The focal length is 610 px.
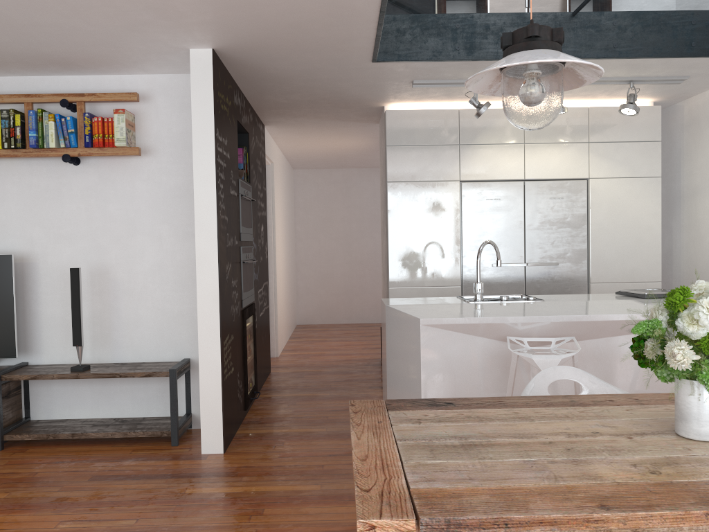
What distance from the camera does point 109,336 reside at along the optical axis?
4350 millimetres

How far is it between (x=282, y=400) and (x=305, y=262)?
4945 mm

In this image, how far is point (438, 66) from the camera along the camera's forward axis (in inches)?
166

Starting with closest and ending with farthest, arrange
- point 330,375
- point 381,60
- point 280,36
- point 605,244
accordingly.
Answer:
point 280,36, point 381,60, point 605,244, point 330,375

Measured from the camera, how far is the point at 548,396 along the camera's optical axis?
7.26 ft

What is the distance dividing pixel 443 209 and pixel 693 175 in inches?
85.9

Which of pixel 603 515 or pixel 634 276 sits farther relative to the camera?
pixel 634 276

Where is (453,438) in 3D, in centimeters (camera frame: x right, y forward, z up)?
(28, 176, -50)

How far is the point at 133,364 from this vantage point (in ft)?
14.0

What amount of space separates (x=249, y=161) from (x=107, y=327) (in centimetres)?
177

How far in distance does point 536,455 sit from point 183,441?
9.99ft

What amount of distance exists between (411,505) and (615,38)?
3789mm

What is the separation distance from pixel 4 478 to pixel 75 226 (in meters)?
1.70

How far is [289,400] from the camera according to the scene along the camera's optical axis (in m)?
5.12

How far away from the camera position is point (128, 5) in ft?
10.0

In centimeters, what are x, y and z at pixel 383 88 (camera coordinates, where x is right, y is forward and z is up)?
(23, 480, 139)

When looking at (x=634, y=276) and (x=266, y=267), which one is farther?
(x=266, y=267)

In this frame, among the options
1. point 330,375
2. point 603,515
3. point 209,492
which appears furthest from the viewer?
point 330,375

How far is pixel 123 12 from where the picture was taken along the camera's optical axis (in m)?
3.16

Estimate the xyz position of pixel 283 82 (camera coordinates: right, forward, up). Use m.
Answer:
(-0.53, 4.56, 1.37)

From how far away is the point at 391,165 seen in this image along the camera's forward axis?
531cm

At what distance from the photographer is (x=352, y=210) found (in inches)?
390

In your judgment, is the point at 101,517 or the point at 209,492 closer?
the point at 101,517
